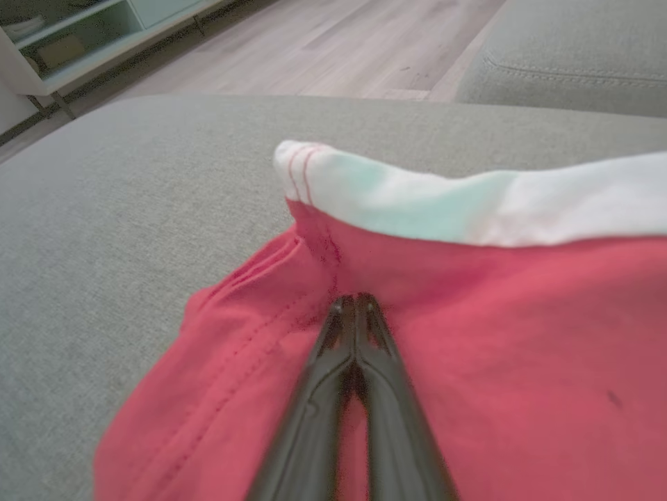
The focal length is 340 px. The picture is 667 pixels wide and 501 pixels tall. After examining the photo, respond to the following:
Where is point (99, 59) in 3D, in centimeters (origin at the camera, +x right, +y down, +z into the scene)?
(-105.4, -85.7, 161.3)

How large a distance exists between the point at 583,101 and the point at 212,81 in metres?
1.563

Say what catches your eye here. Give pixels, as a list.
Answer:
- red fabric (529, 335)

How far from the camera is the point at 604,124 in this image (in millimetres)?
180

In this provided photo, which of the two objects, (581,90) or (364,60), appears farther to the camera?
(364,60)

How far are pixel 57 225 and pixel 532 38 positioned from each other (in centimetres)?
43.2

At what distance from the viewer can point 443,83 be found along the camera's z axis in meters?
1.058

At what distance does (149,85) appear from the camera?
1.731m

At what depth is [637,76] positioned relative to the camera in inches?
10.91

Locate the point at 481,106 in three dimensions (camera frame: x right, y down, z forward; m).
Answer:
(0.095, -0.093, 0.223)

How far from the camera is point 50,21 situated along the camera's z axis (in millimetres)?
1516

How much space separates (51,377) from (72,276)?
59 mm

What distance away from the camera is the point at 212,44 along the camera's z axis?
196.6 centimetres

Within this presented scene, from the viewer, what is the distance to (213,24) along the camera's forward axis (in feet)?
7.528

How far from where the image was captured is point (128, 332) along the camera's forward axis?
13.8 cm

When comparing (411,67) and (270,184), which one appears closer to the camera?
(270,184)

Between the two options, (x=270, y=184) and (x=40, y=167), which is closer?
(x=270, y=184)

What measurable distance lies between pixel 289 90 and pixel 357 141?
1217mm
